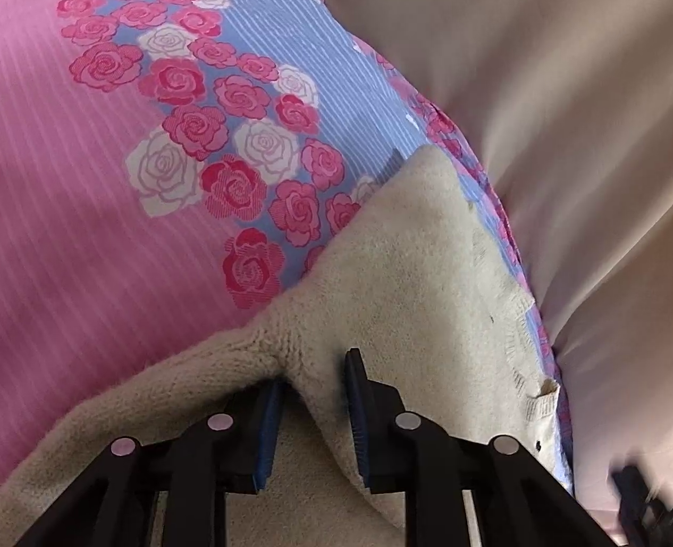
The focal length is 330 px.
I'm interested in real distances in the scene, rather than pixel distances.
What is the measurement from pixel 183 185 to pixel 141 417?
0.083 metres

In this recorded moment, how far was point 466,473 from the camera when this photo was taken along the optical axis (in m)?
0.065

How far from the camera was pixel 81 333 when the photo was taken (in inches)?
3.05

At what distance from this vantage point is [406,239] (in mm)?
151

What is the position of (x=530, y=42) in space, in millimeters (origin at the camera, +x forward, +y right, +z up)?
(219, 194, 222)

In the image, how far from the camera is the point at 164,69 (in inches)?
4.56

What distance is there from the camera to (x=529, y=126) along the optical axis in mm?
279

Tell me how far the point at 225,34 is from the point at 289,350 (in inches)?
7.09

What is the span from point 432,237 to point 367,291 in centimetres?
5.7

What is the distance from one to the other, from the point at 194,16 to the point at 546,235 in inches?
15.90

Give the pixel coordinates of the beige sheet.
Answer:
[582, 88]

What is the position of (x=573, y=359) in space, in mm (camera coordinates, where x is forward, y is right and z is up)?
(377, 349, -123)

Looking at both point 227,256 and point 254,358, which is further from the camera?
point 227,256

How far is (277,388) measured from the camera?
9.4cm

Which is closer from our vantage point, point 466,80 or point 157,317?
point 157,317

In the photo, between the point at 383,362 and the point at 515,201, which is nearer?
the point at 383,362

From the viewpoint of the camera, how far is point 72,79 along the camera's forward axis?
3.33 inches

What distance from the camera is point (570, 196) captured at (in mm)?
289
